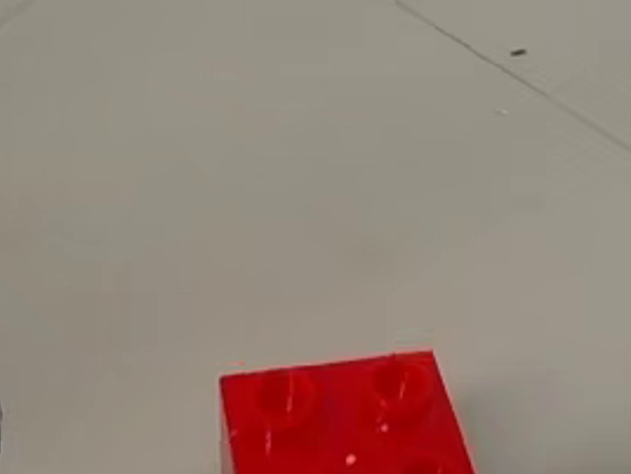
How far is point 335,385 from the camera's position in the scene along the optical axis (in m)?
0.119

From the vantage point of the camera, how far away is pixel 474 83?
22.5 centimetres

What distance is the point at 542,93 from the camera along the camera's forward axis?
8.79 inches

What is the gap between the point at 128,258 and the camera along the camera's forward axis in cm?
18.2

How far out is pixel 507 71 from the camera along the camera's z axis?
229 mm

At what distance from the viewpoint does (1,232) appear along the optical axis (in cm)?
18.5

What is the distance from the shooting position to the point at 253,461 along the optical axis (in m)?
0.112

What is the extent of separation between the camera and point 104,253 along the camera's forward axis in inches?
7.17

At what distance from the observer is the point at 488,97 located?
0.727 feet
